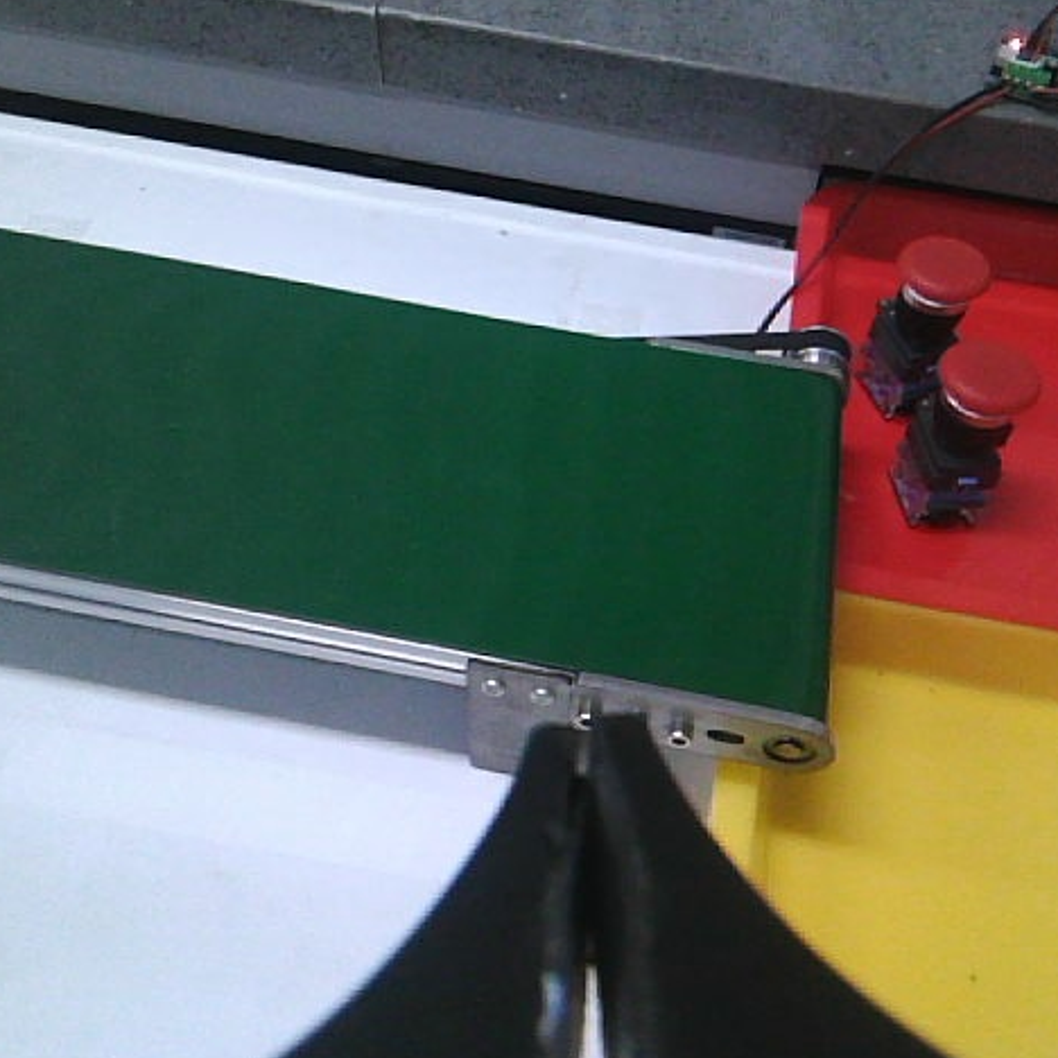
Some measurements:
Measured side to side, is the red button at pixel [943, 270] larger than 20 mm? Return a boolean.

true

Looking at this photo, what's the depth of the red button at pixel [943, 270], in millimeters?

458 mm

